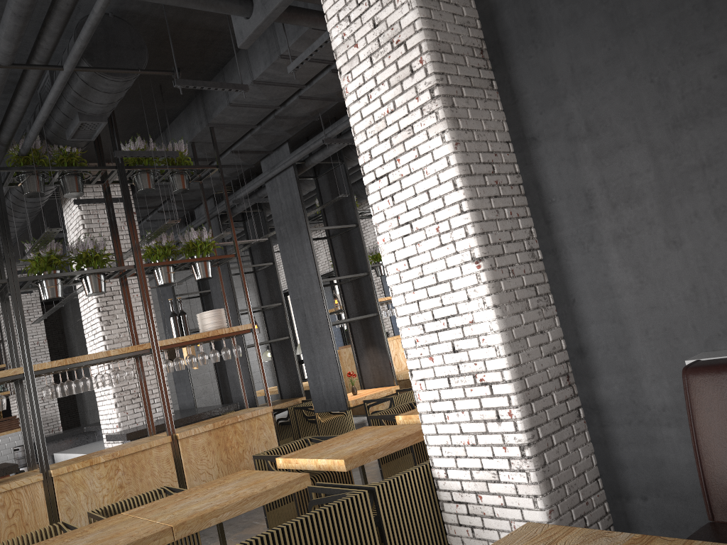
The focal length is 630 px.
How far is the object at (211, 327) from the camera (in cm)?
750.3
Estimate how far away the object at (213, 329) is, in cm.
750.0
